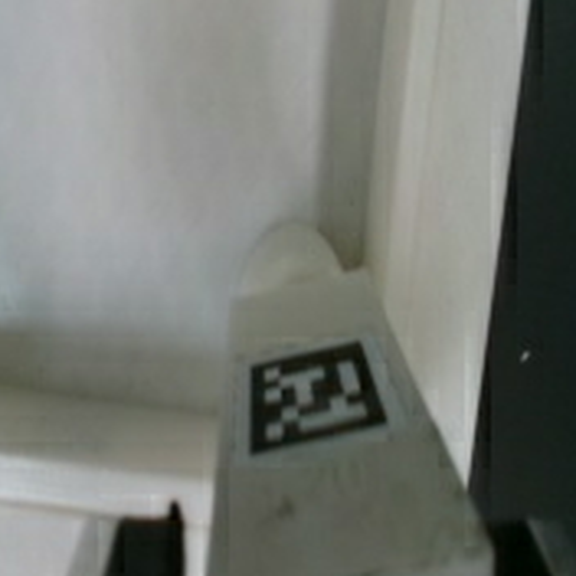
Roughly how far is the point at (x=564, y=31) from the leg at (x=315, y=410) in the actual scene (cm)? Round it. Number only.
11
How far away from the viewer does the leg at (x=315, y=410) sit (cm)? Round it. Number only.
8
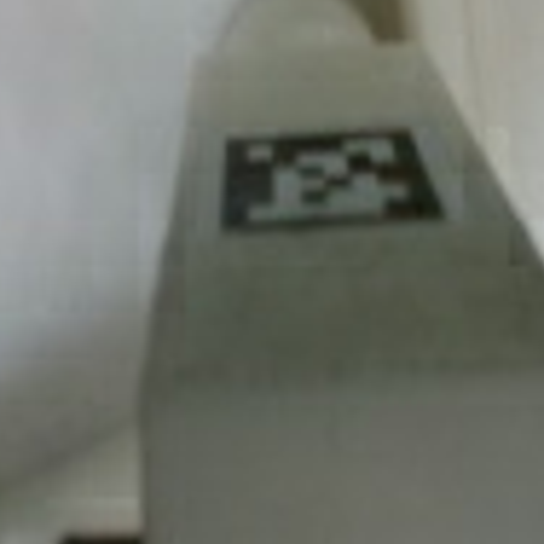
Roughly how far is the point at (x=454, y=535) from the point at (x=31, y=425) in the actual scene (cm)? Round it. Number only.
11
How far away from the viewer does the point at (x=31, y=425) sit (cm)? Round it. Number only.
16
